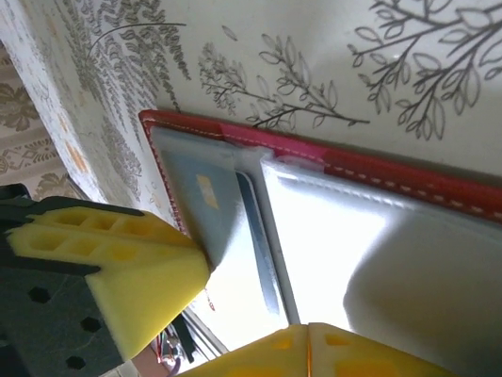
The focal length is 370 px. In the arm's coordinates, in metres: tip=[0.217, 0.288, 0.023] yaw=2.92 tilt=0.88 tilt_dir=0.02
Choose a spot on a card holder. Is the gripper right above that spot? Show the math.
Card holder: pixel (480, 295)
Going straight down, the gripper lands at: (335, 319)
Offset right in the picture ≈ 0.031 m
Offset up in the picture ≈ 0.036 m
Picture right, in the arm's axes = (cos(yaw), sin(yaw)) = (cos(2.92), sin(2.92)) = (-0.976, 0.220)
Picture up, in the arm's axes = (-sin(yaw), cos(yaw)) = (-0.220, -0.976)
Move = offset right × picture right + offset up × picture up = 0.031 × (-0.976, 0.220) + 0.036 × (-0.220, -0.976) = (-0.038, -0.028) m
New position = tip + move = (0.217, 0.288) + (-0.038, -0.028) = (0.179, 0.260) m
Distance to move = √((-0.038)² + (-0.028)²) = 0.047 m
Lined up (within 0.02 m)? 0.047 ≥ 0.02, so no
